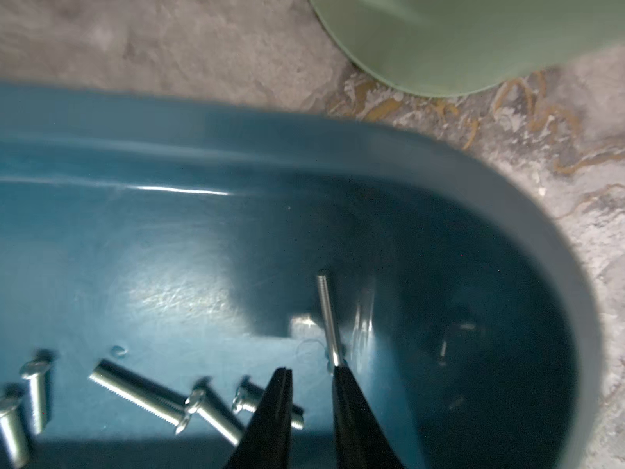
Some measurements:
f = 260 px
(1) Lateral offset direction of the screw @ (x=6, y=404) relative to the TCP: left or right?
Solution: Left, no doubt.
